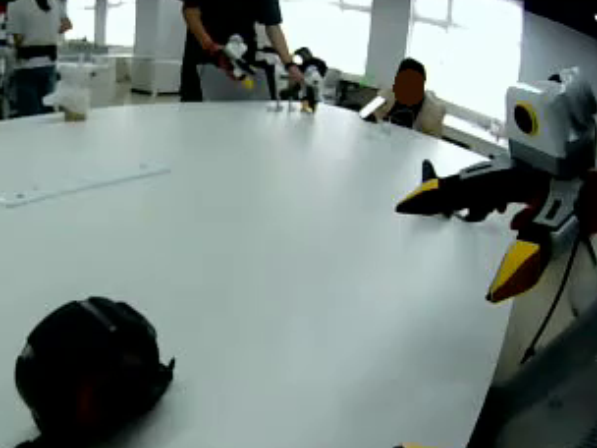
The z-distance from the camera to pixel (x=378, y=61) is 5.54 metres.
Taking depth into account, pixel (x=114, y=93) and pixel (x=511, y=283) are 6.19 metres apart.
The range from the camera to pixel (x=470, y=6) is 4.66 metres.
